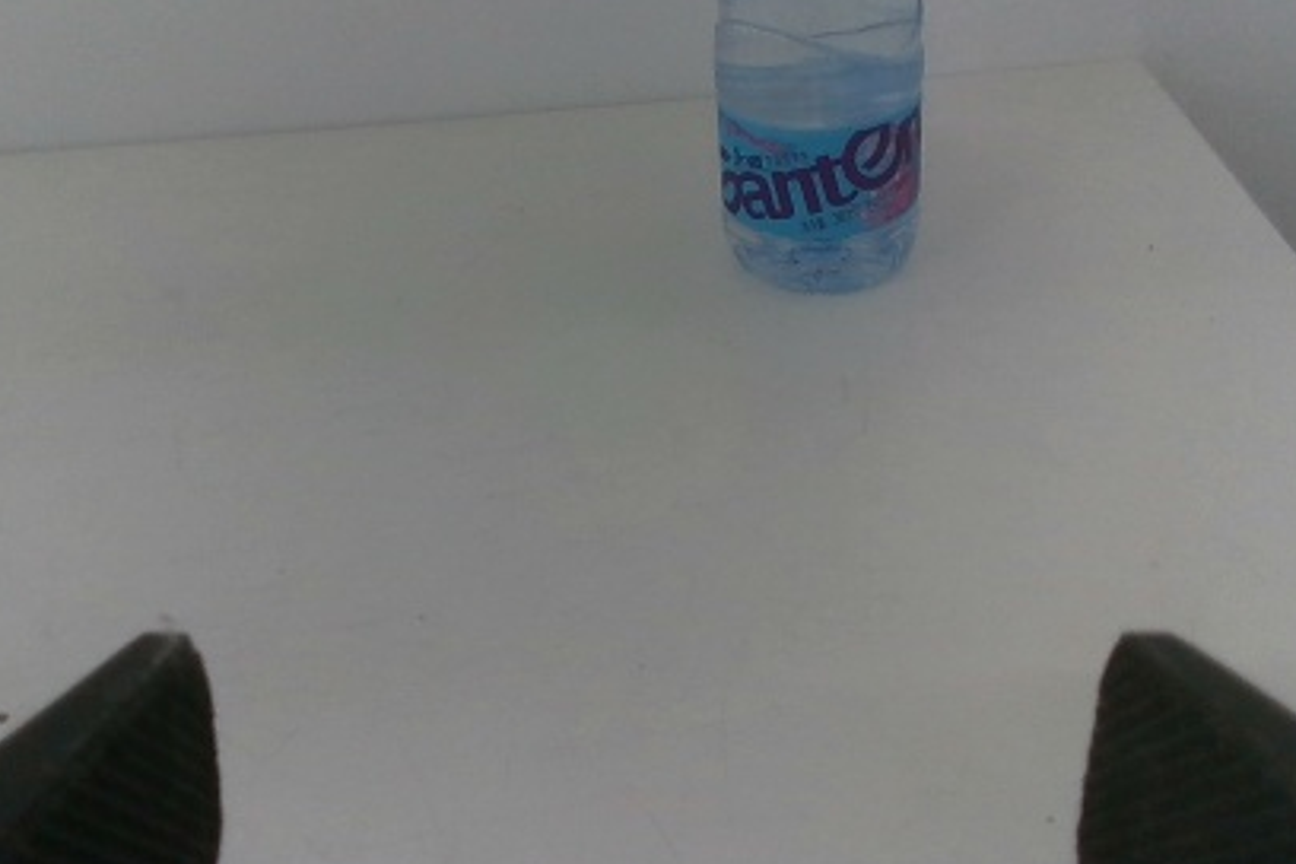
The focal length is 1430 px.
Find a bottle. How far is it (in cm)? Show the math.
Pixel: (817, 14)
Endpoints: (716, 39), (919, 39)
Apparent span = 919 - 716 = 203 px
Physical span ≈ 6.1 cm
Distance from the camera = focal length * physical span / apparent span = 1430 * 6.1 / 203 = 43.0 cm
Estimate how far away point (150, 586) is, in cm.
37.6
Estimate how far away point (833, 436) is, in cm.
40.4
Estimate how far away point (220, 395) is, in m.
0.454
